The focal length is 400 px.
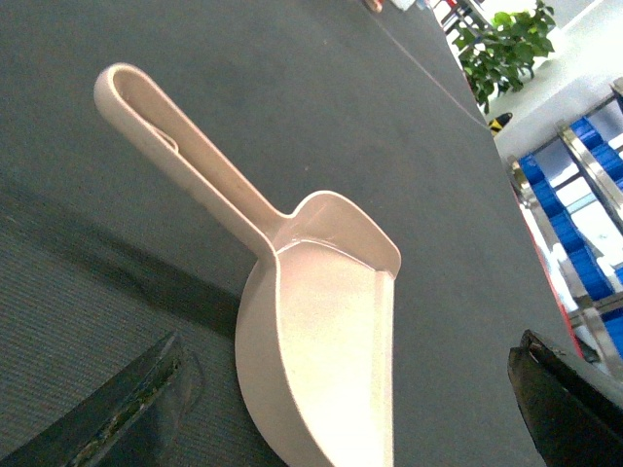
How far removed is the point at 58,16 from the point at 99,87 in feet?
0.76

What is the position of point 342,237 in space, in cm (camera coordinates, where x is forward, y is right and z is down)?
(38.3, 2.0, -0.4)

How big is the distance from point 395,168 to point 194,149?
1.530ft

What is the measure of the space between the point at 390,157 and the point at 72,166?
0.48 m

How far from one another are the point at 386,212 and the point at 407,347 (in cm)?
19.5

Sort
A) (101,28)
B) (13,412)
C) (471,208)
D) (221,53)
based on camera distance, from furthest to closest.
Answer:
(471,208) > (221,53) > (101,28) > (13,412)

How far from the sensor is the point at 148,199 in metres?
0.28

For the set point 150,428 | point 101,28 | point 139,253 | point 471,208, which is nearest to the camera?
point 150,428

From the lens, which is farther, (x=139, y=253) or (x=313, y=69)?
(x=313, y=69)

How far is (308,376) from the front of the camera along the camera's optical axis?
0.29m

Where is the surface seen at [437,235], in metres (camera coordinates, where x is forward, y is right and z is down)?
(0.589, 0.174, -0.010)

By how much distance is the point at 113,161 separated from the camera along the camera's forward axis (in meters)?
0.28

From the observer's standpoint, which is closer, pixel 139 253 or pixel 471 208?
pixel 139 253

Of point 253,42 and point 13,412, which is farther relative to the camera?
point 253,42

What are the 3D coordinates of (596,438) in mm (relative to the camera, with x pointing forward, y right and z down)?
(71, 50, 36)

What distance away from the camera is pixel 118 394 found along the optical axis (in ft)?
0.24

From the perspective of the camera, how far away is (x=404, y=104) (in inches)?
33.36

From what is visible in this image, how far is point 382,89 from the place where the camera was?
2.630 feet

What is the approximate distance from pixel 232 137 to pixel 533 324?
56.5 centimetres

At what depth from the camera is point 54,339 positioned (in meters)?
0.20

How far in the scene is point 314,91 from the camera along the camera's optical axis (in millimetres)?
587

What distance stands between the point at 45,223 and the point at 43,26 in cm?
18.4

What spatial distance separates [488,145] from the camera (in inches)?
46.13
